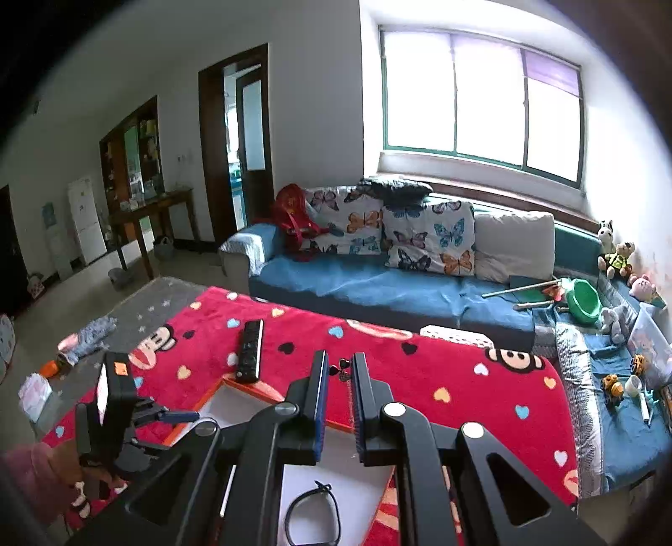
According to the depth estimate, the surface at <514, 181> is 174 centimetres from the camera.
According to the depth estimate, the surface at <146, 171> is 251 centimetres from the camera.
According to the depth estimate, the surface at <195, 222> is 254 centimetres from the camera.
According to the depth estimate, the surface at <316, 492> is 24 centimetres from the camera.
